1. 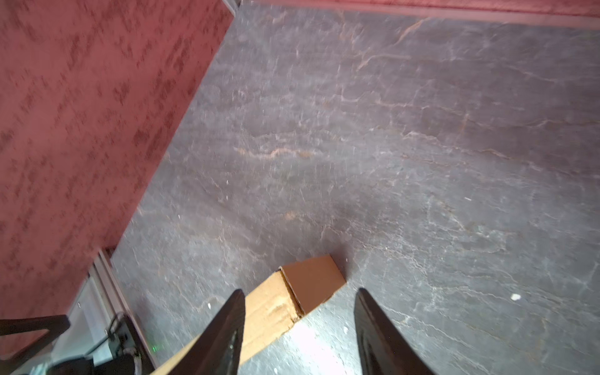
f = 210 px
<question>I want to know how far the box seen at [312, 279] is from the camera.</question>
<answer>21.2 cm</answer>
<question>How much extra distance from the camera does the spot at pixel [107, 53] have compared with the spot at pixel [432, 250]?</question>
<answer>18.2 cm</answer>
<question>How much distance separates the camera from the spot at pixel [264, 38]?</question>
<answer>46.3 cm</answer>
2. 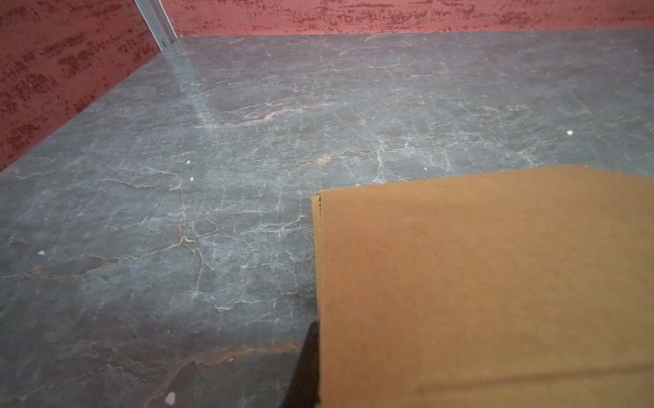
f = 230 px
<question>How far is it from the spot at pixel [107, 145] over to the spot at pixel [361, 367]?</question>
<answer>39.2 cm</answer>
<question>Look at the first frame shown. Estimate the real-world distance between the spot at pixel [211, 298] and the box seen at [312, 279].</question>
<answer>25.9 cm</answer>
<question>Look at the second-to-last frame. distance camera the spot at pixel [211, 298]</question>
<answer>37.8 cm</answer>
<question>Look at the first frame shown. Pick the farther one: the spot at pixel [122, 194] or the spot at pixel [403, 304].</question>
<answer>the spot at pixel [122, 194]</answer>
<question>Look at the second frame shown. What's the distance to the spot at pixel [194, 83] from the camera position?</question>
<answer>38.5 cm</answer>
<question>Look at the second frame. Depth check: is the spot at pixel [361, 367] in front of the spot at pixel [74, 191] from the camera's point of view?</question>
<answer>yes</answer>
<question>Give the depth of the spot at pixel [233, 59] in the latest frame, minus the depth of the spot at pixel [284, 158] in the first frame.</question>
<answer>5.7 cm</answer>
